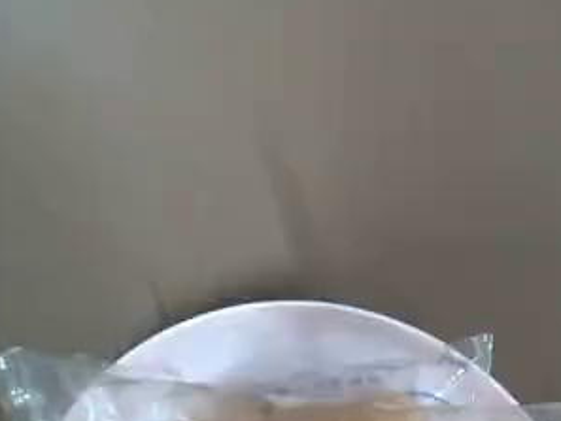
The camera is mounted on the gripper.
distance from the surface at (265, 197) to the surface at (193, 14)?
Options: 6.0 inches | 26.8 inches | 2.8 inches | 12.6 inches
2.8 inches
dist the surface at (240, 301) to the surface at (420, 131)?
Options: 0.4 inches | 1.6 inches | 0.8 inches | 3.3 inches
3.3 inches
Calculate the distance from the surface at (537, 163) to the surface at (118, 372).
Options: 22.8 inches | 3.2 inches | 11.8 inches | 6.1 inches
6.1 inches
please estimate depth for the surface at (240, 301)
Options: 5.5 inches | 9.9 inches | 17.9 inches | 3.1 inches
9.9 inches
